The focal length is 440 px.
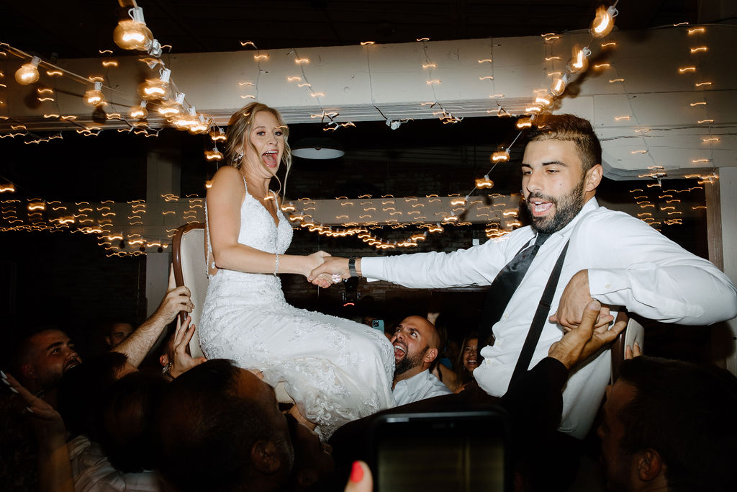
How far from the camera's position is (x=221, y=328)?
188 cm

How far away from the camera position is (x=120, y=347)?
207 cm

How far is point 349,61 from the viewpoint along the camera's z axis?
129 inches

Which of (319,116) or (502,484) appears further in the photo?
(319,116)

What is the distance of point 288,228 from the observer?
2.36 meters

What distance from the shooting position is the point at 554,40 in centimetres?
314

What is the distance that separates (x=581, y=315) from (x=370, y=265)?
1033 millimetres

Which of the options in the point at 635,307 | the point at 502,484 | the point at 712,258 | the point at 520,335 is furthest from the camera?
the point at 712,258

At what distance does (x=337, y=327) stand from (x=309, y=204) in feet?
19.6

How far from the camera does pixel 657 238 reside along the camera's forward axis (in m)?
1.35

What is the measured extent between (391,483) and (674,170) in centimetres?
347

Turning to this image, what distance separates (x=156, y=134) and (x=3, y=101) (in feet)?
3.90

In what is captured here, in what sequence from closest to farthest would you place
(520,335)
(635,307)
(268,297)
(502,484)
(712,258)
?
(502,484), (635,307), (520,335), (268,297), (712,258)

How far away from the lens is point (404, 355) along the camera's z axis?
9.53 ft

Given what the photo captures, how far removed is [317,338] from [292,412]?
0.32 metres

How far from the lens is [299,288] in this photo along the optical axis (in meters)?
9.31

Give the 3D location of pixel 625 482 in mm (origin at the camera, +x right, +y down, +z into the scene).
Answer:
(609, 560, 1043)

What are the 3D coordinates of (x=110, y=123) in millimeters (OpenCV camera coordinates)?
(-2098, -995, 3584)

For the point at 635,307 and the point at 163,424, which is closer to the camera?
the point at 163,424

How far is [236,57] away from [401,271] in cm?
237

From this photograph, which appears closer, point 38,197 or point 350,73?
point 350,73

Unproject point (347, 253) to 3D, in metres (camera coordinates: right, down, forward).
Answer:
(-0.45, 0.15, 9.33)

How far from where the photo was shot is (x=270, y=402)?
1.11 meters
